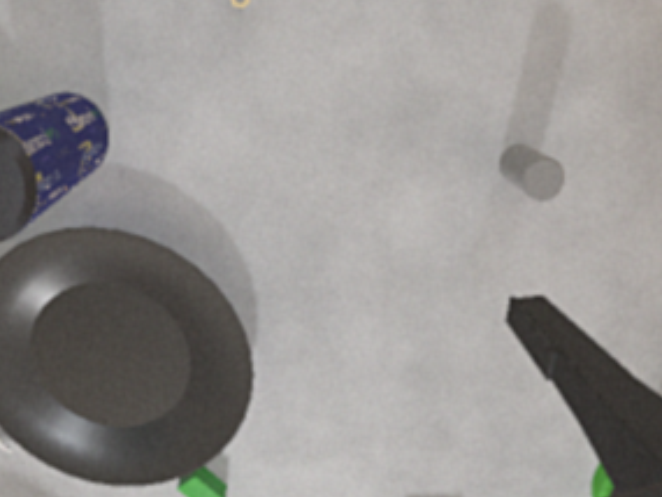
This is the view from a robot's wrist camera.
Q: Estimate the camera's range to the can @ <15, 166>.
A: approximately 0.248 meters
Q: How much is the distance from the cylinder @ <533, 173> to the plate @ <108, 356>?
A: approximately 0.283 meters
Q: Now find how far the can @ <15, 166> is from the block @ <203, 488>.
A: approximately 0.279 meters
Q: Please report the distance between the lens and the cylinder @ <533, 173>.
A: approximately 0.358 meters
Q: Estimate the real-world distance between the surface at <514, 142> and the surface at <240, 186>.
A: approximately 0.168 meters
